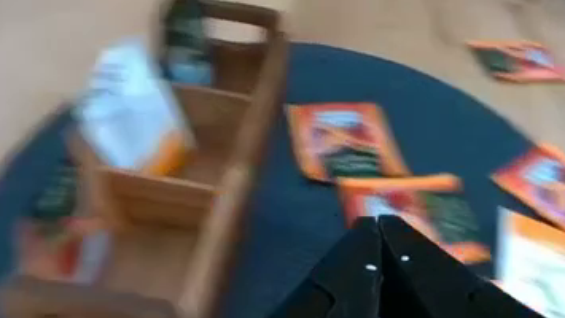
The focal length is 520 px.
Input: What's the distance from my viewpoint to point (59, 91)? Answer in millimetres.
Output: Roughly 378mm.
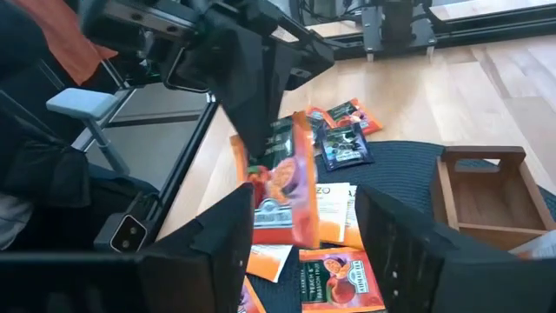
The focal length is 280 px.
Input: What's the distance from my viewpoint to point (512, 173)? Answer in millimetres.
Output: Roughly 281mm.
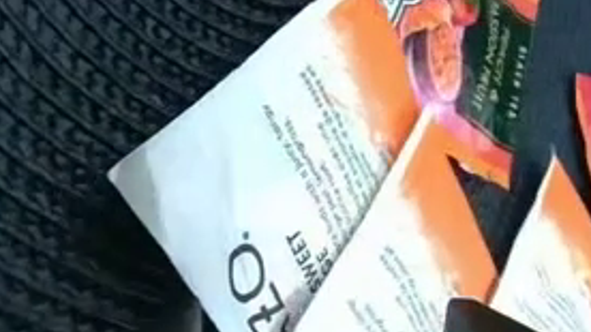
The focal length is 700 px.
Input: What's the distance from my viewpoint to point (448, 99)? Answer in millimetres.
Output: Roughly 175mm.
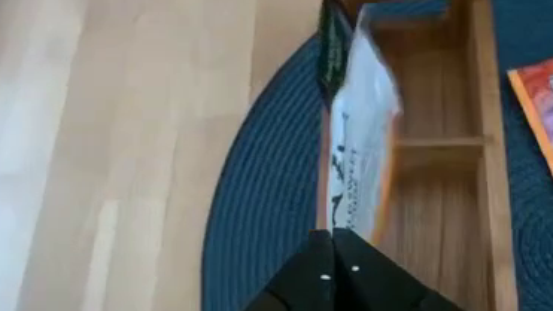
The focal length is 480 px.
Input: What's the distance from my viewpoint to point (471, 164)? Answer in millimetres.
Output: Roughly 219mm.
